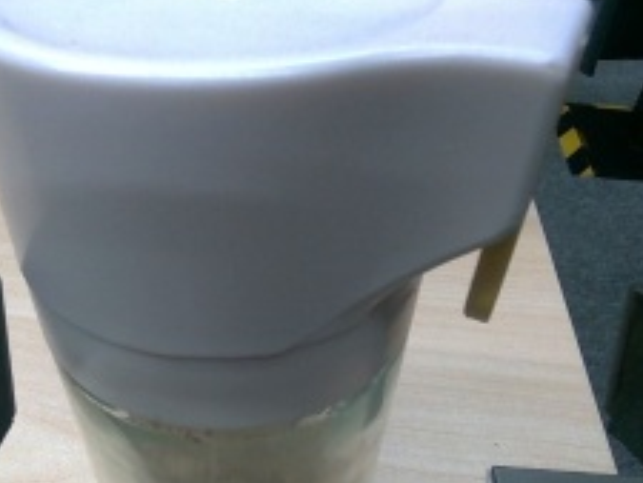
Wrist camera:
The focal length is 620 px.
Q: Distance of the spot at pixel (x=141, y=364) from camera < 4cm? Answer yes or no.
A: No.
Q: Give me the depth of the spot at pixel (x=438, y=452). Use centimetres. Number only.
A: 16.3
Q: I need to know which is nearer the camera, the spot at pixel (x=564, y=232) or the spot at pixel (x=281, y=438).
A: spot at pixel (x=281, y=438)
Q: How far does the camera sit from the spot at pixel (x=318, y=287) (centimetres)? Number only.
A: 6.1
Q: is the camera less than 8.9cm away from the spot at pixel (x=4, y=12)
Answer yes or no.
A: Yes.
Q: Is the gap between the camera and the spot at pixel (x=381, y=327) smaller than 14cm? Answer yes or no.
A: Yes.
